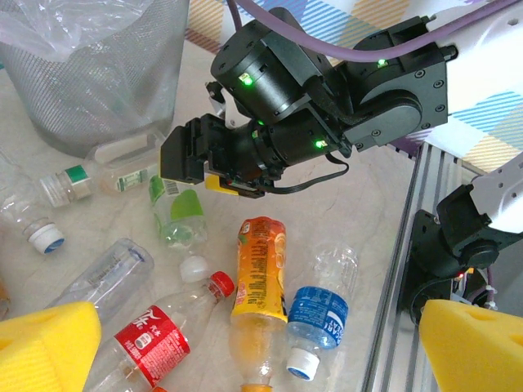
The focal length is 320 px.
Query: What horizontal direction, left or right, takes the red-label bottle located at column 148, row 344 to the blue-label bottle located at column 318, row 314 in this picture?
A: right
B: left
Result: A
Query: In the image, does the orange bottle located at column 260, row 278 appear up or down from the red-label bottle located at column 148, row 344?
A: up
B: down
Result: A
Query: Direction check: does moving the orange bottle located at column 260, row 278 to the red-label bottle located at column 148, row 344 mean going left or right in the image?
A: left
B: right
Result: A
